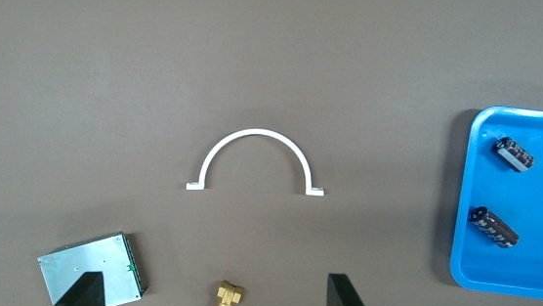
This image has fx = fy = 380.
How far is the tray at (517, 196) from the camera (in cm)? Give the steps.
True span ≈ 26.4 cm
Opposite edges: (499, 107), (499, 292)
Apparent span = 292 − 107 = 185 px
Depth = focal length × true span ÷ apparent span = 380 × 26.4 ÷ 185 = 54.2 cm
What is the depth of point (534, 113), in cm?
52.0
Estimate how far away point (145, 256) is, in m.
0.577
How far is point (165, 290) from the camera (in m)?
0.579
